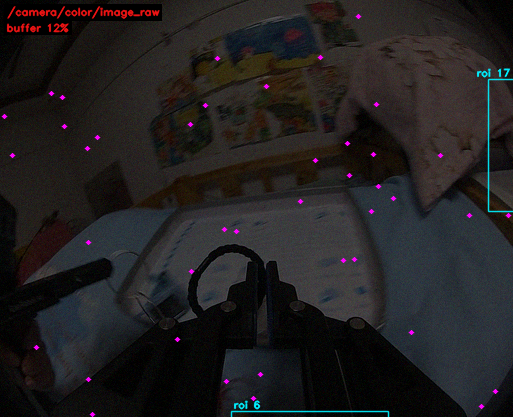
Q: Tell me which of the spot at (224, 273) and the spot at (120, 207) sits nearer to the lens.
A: The spot at (224, 273)
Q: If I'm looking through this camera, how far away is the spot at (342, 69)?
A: Roughly 74.6 cm
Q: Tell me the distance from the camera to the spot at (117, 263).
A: Roughly 32.1 cm
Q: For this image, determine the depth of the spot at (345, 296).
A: Roughly 18.4 cm
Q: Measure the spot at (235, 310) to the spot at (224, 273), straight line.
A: Roughly 19.4 cm
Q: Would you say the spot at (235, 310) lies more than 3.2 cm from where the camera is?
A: Yes
